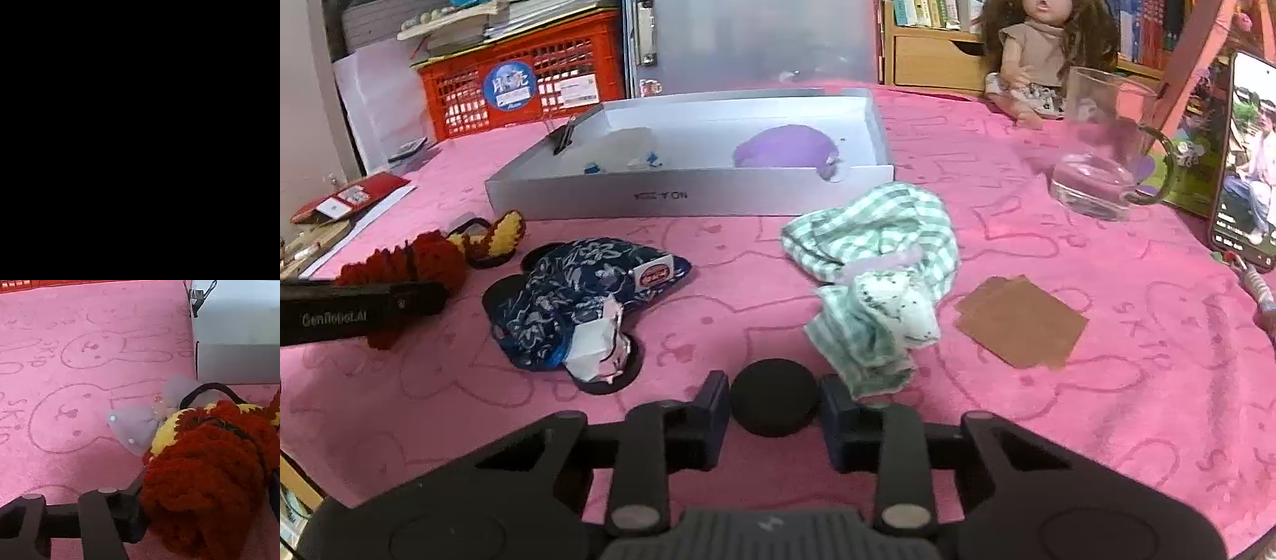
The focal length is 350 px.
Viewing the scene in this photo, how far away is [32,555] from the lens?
0.070 m

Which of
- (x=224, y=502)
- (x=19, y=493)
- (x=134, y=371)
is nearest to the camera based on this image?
(x=224, y=502)

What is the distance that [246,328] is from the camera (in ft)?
1.097

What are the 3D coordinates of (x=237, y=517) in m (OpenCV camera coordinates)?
(0.034, 0.036, 0.120)

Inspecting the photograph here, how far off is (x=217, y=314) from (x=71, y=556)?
306mm

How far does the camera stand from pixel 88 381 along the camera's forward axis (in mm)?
281

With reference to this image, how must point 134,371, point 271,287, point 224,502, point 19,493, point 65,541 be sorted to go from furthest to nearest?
point 271,287 > point 134,371 > point 19,493 > point 65,541 > point 224,502

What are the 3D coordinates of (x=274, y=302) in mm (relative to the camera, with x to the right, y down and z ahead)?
(165, -147, 395)

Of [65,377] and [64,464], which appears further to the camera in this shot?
[65,377]

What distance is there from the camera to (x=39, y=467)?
207 millimetres

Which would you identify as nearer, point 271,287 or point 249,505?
point 249,505

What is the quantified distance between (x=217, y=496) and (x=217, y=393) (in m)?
0.115

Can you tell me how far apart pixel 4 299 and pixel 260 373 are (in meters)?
0.441

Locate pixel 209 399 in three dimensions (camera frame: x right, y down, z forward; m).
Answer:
(0.044, -0.013, 0.220)

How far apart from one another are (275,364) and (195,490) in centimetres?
16.0

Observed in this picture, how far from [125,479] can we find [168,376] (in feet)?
0.364

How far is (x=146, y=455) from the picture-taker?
7.56 inches

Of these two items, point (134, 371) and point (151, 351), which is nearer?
point (134, 371)

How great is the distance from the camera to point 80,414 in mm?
247

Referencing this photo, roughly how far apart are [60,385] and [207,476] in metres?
0.187

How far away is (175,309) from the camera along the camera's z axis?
0.399m

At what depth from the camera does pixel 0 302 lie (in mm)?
508

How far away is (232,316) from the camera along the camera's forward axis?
0.361 metres
